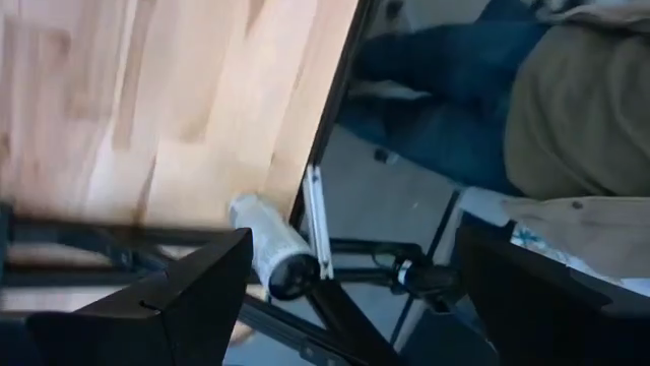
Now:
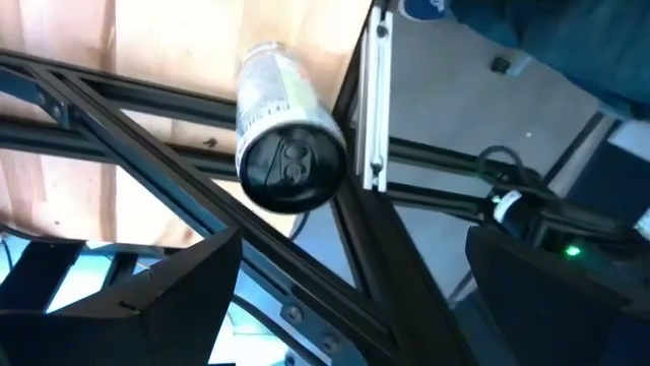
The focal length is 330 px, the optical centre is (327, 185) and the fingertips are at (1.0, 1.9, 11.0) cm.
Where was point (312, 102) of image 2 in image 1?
[297, 236]
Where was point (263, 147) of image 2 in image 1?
[279, 268]
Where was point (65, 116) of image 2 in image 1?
[130, 259]
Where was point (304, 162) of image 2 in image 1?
[298, 272]
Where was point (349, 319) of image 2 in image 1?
[336, 349]
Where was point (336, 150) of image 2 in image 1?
[313, 263]
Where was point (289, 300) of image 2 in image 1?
[304, 345]
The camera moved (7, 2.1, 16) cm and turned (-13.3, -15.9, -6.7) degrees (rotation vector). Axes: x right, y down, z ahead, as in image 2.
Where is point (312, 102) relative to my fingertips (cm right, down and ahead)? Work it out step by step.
Match in image 1: (297, 236)
Lens distortion: small
With the camera's turn undone = (297, 236) rotated by (13.3, 15.9, 6.7) degrees = (388, 160)
Disparity in x = 388 - 312 = 76 px
Pixels from centre = 388 - 327 = 61 px
Depth = (focal length * move right - pixels from centre * move ahead) / disparity = (330 * 7 - 61 * 16) / 76 = (2310 - 976) / 76 = 1334 / 76 = 17.6 cm
Right of the camera = (x - centre x) * depth / focal length = (312 - 327) * 17.6 / 330 = -0.8 cm
Down from the camera = (y - centre y) * depth / focal length = (102 - 185) * 17.6 / 330 = -4.4 cm
From the fingertips = (right, down, depth) - fingertips = (-0.8, -4.4, 17.6) - (1.0, 1.9, 11.0) = (-1.8, -6.3, 6.6) cm
Is that point where the fingertips would close? no
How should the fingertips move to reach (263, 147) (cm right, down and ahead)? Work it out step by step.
Match in image 1: (279, 268)
Lens distortion: small
With the camera's turn undone = (279, 268) rotated by (13.3, 15.9, 6.7) degrees = (367, 189)
Disparity in x = 367 - 263 = 104 px
Pixels from centre = 367 - 327 = 40 px
Depth = (focal length * move right - pixels from centre * move ahead) / disparity = (330 * 7 - 40 * 16) / 104 = (2310 - 640) / 104 = 1670 / 104 = 16.1 cm
Right of the camera = (x - centre x) * depth / focal length = (263 - 327) * 16.1 / 330 = -3.1 cm
Down from the camera = (y - centre y) * depth / focal length = (147 - 185) * 16.1 / 330 = -1.9 cm
From the fingertips = (right, down, depth) - fingertips = (-3.1, -1.9, 16.1) - (1.0, 1.9, 11.0) = (-4.1, -3.8, 5.1) cm
Is that point where the fingertips would close? no
